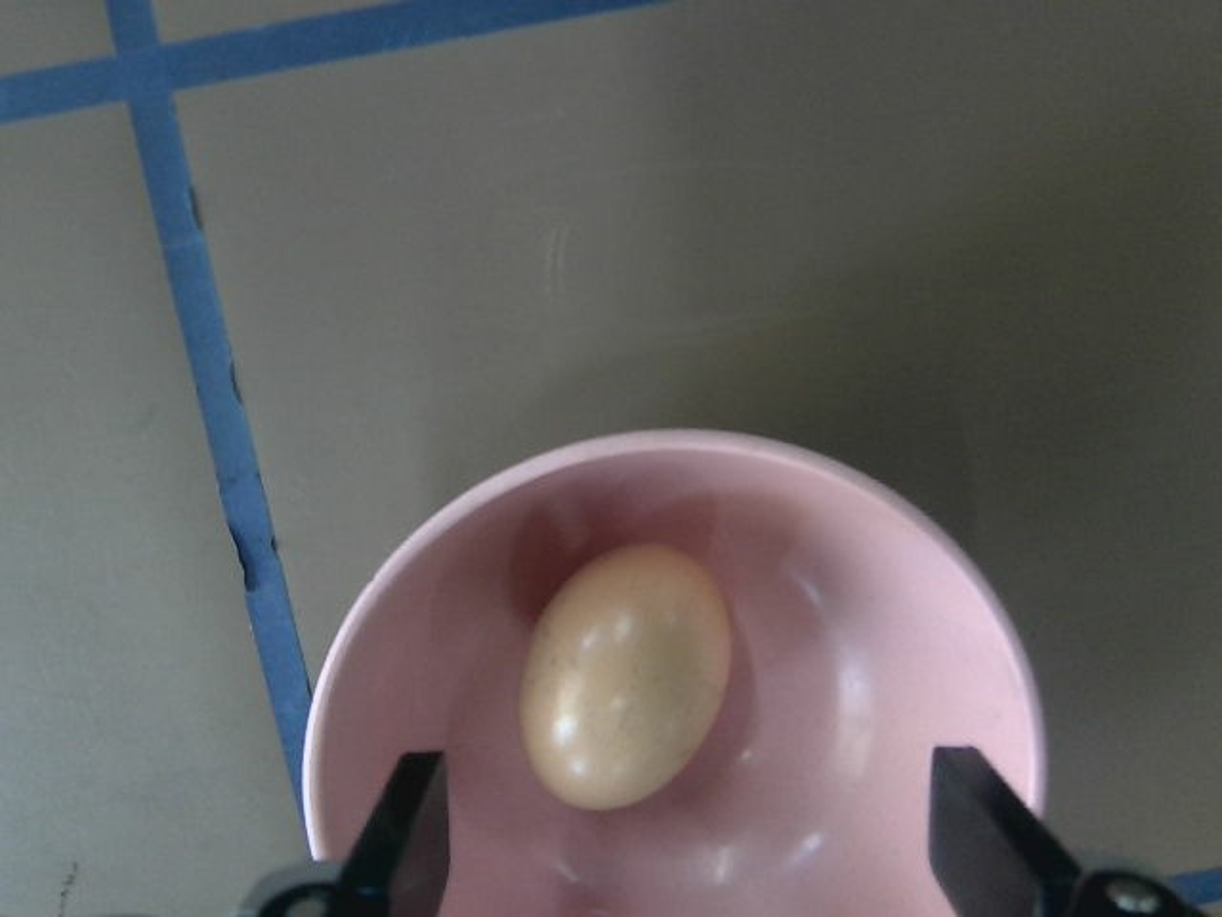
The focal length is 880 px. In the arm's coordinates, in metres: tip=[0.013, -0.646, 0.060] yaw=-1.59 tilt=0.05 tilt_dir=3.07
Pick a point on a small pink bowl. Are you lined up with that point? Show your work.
Small pink bowl: pixel (875, 648)
Going straight down, the gripper lands at: (676, 725)
Offset right in the image ≈ 0.043 m
Offset up in the image ≈ 0.013 m
Image right, in the arm's axes = (cos(yaw), sin(yaw)) = (cos(-1.59), sin(-1.59)) = (-0.019, -1.000)
Image up, in the arm's axes = (-sin(yaw), cos(yaw)) = (1.000, -0.019)
Move = offset right · image right + offset up · image up = 0.043 · (-0.019, -1.000) + 0.013 · (1.000, -0.019) = (0.012, -0.043) m
Target = tip + move = (0.013, -0.646) + (0.012, -0.043) = (0.025, -0.689) m
Length of the move = √(0.012² + (-0.043)²) = 0.045 m
Lined up (within 0.02 m)? 0.045 ≥ 0.02, so no
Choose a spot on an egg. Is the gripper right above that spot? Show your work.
Egg: pixel (625, 673)
Going straight down, the gripper lands at: (676, 725)
Offset right in the image ≈ -0.010 m
Offset up in the image ≈ 0.012 m
Image right, in the arm's axes = (cos(yaw), sin(yaw)) = (cos(-1.59), sin(-1.59)) = (-0.019, -1.000)
Image up, in the arm's axes = (-sin(yaw), cos(yaw)) = (1.000, -0.019)
Move = offset right · image right + offset up · image up = -0.010 · (-0.019, -1.000) + 0.012 · (1.000, -0.019) = (0.012, 0.010) m
Target = tip + move = (0.013, -0.646) + (0.012, 0.010) = (0.025, -0.636) m
Length of the move = √(0.012² + 0.010²) = 0.016 m
Lined up (within 0.02 m)? 0.016 < 0.02, so yes
